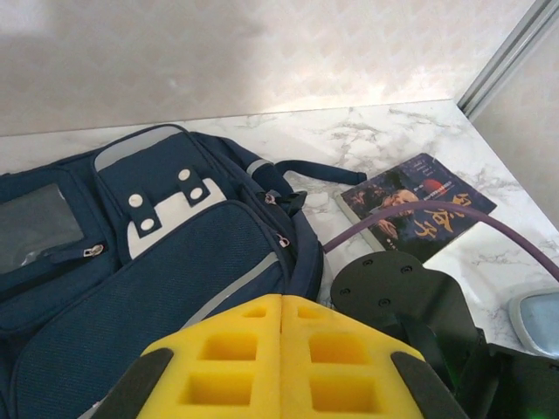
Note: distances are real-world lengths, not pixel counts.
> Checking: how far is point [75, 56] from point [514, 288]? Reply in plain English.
The distance of point [75, 56] from point [514, 288] is about 66.2 cm.
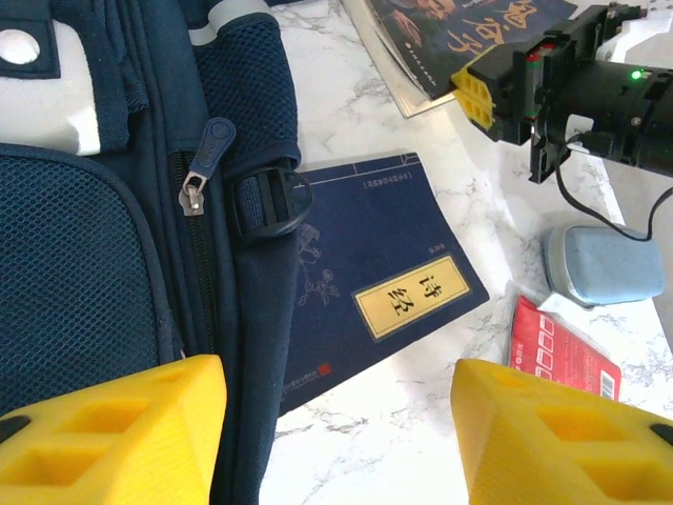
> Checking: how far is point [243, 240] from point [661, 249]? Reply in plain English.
The distance of point [243, 240] from point [661, 249] is about 57.7 cm.
